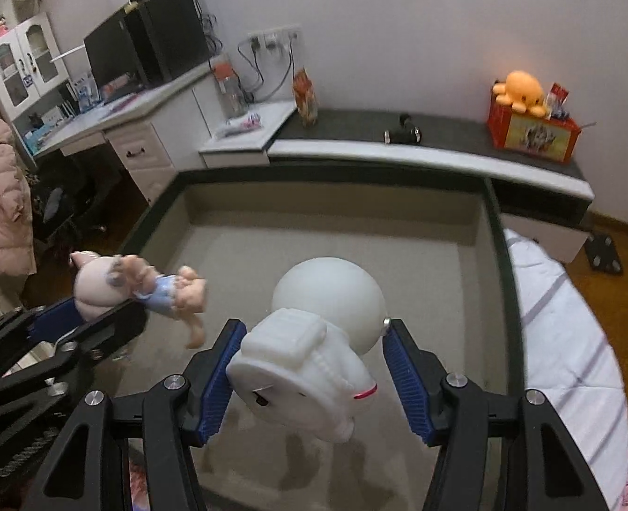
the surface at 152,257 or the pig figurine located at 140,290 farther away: the surface at 152,257
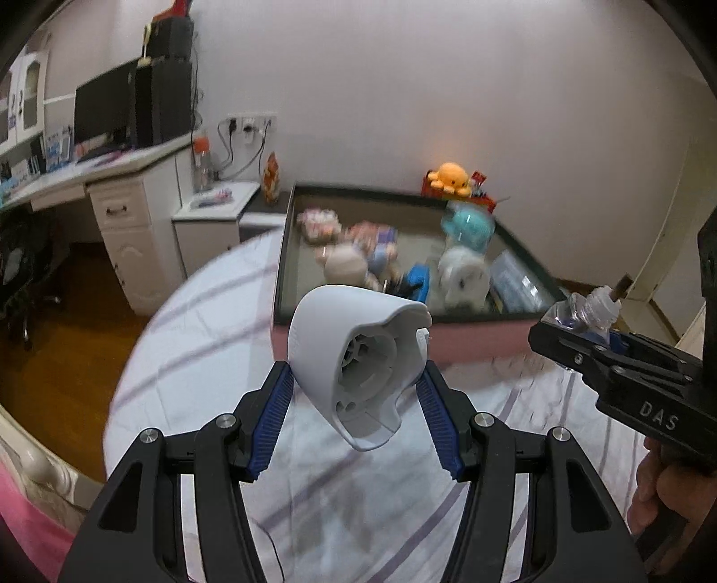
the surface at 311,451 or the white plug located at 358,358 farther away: the surface at 311,451
